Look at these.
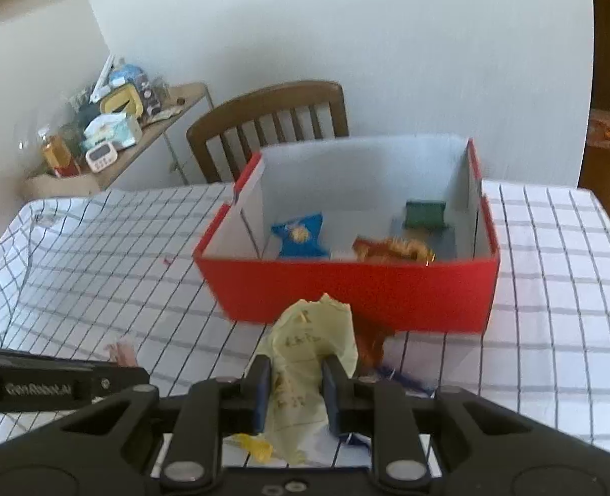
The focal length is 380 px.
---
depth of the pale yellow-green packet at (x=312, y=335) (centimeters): 14.2
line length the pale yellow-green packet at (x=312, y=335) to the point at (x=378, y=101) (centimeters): 114.0
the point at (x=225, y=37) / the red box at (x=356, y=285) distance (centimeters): 109.3
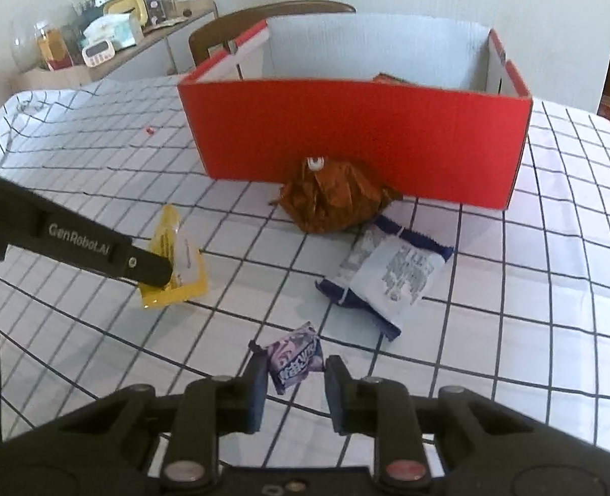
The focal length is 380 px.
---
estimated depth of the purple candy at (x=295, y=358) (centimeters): 14.0
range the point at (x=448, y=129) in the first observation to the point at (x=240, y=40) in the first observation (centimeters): 73.6
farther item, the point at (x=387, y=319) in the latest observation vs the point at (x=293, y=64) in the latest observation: point at (x=293, y=64) in the latest observation
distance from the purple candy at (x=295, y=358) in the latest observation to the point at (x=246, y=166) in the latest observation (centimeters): 24.0
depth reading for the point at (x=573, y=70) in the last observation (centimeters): 87.0
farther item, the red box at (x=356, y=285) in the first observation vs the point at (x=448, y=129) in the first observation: point at (x=448, y=129) in the first observation
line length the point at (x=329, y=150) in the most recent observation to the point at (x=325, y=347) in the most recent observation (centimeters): 15.8
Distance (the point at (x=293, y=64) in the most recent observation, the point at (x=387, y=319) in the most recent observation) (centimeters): 37.2
